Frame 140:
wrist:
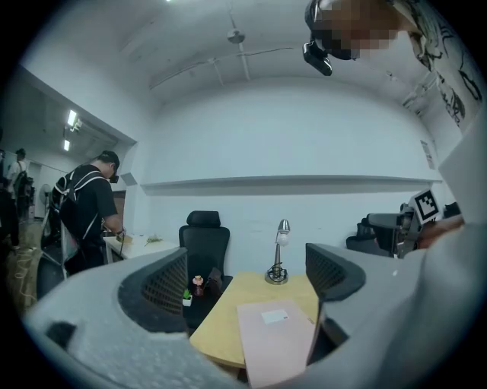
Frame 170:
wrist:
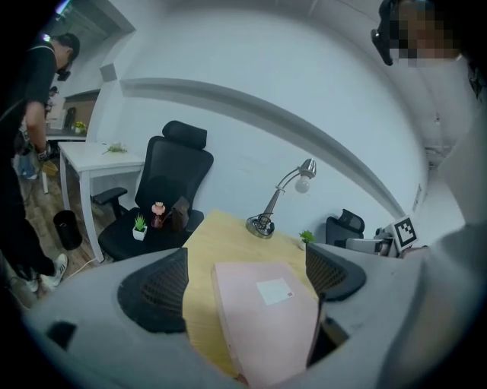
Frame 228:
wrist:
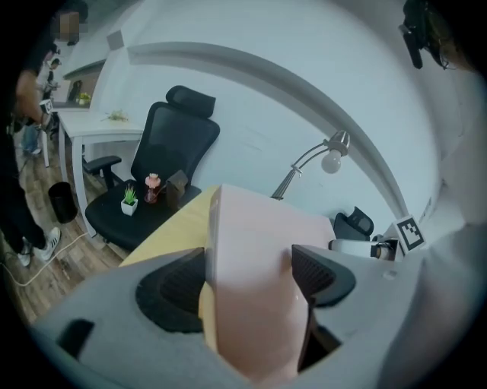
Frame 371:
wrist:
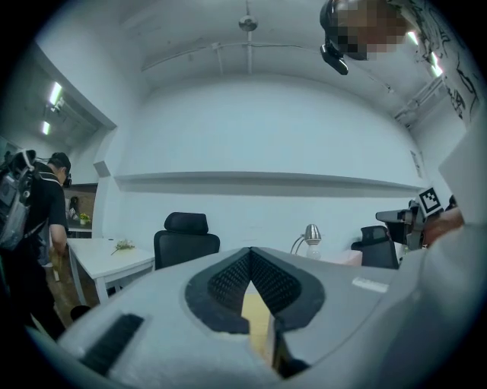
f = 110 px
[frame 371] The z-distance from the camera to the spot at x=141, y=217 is 940 millimetres.
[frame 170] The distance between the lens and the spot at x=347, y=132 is 697 millimetres.
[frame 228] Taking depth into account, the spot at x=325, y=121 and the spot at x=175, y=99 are 1060 millimetres apart.
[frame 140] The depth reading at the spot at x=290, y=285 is 535 millimetres.
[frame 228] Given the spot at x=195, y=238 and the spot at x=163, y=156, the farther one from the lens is the spot at x=163, y=156.
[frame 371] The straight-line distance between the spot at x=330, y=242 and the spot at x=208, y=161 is 1273 millimetres.
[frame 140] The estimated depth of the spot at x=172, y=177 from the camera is 1211 millimetres.
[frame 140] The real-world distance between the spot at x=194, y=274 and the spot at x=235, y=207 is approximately 757 millimetres.
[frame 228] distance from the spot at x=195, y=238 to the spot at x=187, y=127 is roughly 718 millimetres
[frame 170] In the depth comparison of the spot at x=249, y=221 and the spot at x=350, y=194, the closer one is the spot at x=249, y=221.
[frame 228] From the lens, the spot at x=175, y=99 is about 557 millimetres away.
